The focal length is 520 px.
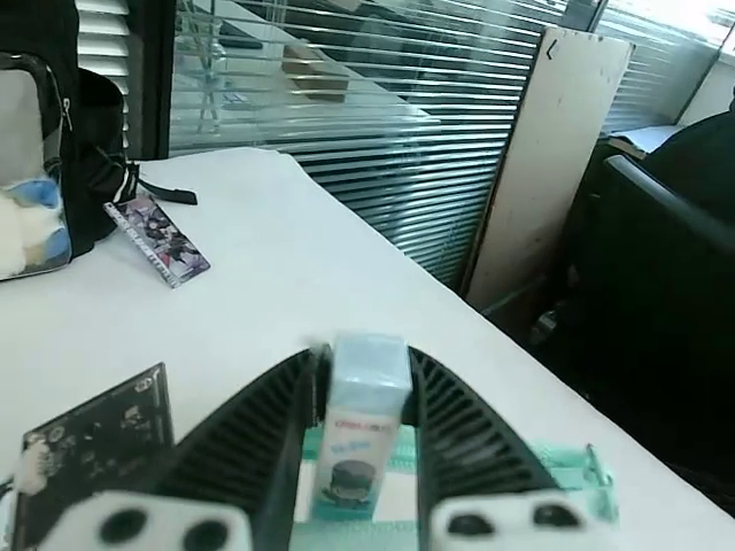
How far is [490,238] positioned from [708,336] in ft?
2.25

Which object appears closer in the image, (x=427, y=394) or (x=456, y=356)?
(x=427, y=394)

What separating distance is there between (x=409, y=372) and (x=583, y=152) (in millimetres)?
1356

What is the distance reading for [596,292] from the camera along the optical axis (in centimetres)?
69.1

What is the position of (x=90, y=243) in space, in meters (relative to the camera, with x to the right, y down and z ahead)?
(-0.265, -0.029, 0.477)

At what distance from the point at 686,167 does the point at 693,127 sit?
78 millimetres

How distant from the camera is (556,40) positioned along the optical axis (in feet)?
3.35

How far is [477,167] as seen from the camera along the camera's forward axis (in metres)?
1.21

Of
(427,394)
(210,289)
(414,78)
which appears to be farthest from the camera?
(414,78)

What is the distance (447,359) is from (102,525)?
43.9 cm

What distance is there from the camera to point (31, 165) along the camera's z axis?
1.284ft

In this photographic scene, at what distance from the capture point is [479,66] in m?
1.03

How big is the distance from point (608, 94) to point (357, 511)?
1376mm

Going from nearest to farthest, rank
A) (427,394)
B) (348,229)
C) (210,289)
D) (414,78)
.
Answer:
(427,394) → (210,289) → (348,229) → (414,78)

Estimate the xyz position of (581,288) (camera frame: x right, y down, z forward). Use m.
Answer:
(0.286, 0.018, 0.732)

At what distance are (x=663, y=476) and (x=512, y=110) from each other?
3.043ft

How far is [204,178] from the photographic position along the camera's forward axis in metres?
0.65

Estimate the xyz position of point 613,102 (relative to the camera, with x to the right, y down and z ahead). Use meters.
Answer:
(0.639, -0.472, 1.416)

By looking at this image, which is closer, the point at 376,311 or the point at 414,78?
the point at 376,311

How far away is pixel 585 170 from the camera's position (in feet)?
4.61

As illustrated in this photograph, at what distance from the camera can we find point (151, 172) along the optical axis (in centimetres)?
62.9

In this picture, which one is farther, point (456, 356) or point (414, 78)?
point (414, 78)

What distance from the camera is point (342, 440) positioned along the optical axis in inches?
5.10
